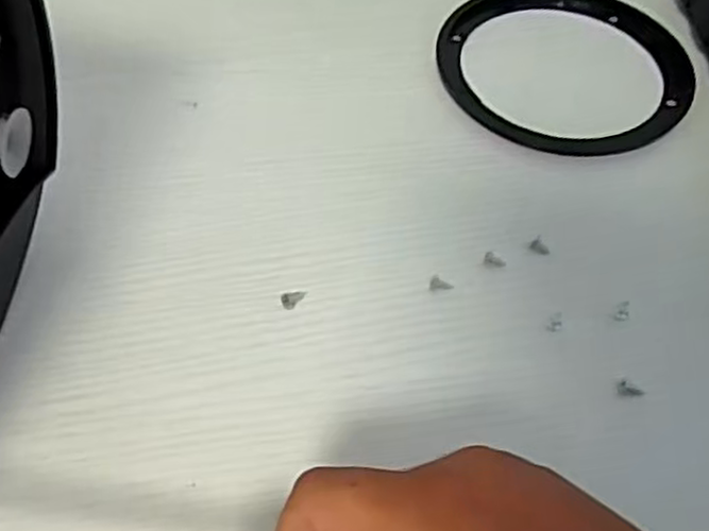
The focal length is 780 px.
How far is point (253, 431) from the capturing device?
0.289 metres

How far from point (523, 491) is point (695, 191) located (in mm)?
237

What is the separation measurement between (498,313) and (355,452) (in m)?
0.090

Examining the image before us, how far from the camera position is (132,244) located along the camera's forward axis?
33.6cm

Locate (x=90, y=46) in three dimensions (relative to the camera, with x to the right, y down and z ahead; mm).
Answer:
(-134, -111, 401)

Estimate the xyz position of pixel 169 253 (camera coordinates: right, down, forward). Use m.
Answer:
(-0.081, -0.005, 0.337)

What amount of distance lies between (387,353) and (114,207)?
13.8cm

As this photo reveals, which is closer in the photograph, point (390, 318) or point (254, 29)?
point (390, 318)

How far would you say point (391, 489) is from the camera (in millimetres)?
192

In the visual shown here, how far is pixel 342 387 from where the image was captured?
0.302m

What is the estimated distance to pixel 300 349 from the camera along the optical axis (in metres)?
0.313

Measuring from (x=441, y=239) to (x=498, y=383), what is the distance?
7.4 centimetres

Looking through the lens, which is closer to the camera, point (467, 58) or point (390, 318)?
point (390, 318)

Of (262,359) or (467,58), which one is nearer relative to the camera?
(262,359)

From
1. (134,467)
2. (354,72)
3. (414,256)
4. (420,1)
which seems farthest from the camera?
(420,1)

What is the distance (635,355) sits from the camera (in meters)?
0.318

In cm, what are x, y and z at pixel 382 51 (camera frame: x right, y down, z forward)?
(1.4, -11.5, 43.3)

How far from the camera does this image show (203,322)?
1.045ft

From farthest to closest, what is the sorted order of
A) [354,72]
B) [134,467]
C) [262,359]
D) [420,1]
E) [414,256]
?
[420,1]
[354,72]
[414,256]
[262,359]
[134,467]

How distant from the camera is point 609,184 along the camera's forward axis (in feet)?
1.238

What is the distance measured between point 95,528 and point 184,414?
53 mm

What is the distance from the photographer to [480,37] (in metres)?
0.448

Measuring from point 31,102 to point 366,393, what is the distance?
0.177 meters
